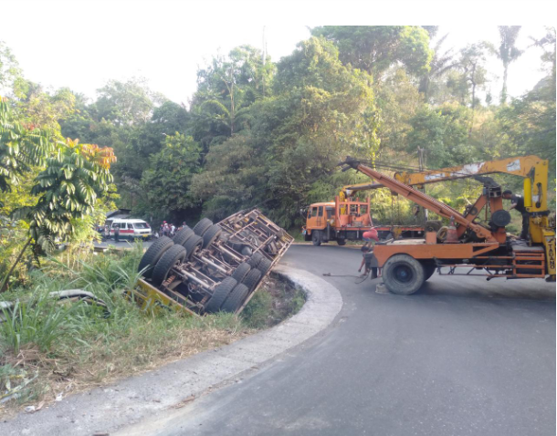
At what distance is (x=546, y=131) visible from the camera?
16.0 meters

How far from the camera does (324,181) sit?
2786cm

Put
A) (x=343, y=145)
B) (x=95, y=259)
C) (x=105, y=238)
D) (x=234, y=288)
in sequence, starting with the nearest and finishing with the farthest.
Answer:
(x=234, y=288) < (x=95, y=259) < (x=343, y=145) < (x=105, y=238)

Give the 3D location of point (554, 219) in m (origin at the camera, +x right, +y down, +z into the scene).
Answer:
(5.98, 0.03, 9.16)

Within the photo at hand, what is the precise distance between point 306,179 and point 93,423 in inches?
988

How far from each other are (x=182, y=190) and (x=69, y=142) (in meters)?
27.1

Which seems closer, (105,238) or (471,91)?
(105,238)

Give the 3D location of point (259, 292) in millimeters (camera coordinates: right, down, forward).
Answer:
(-483, 1921, 10922)

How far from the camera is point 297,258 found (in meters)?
17.9

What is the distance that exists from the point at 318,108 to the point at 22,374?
2377cm

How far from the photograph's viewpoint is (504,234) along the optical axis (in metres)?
9.79

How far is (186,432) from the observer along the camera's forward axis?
3832 millimetres

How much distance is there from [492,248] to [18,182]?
33.6ft

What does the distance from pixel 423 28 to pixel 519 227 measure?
21.4m

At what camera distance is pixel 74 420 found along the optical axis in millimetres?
3959

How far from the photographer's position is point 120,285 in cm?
823

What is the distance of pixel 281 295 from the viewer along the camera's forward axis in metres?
11.9

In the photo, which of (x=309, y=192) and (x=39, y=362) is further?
(x=309, y=192)

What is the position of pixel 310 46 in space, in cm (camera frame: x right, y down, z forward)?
(210, -1149, 2823)

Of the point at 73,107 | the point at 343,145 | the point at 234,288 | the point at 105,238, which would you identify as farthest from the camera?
the point at 105,238

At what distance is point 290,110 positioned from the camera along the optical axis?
2773 centimetres

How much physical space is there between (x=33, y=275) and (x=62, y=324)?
3.95 metres

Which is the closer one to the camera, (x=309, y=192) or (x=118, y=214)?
(x=309, y=192)
